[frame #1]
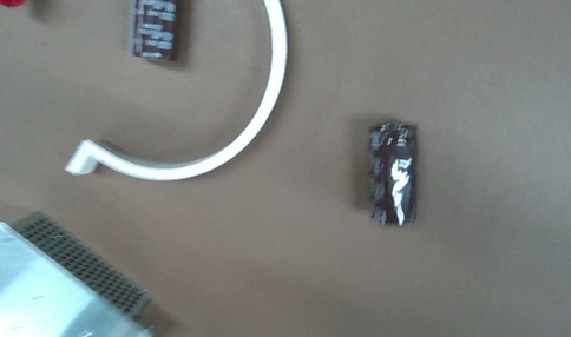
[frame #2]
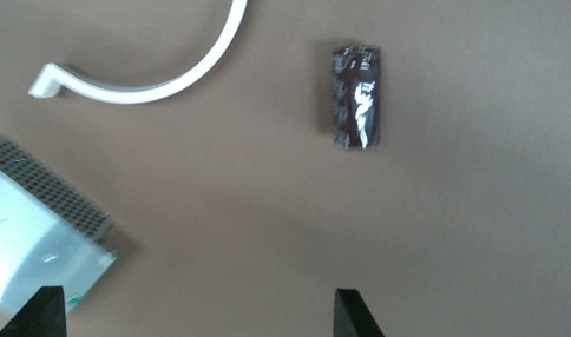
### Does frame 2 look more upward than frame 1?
no

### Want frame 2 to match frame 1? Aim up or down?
up

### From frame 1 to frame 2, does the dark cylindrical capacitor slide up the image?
yes

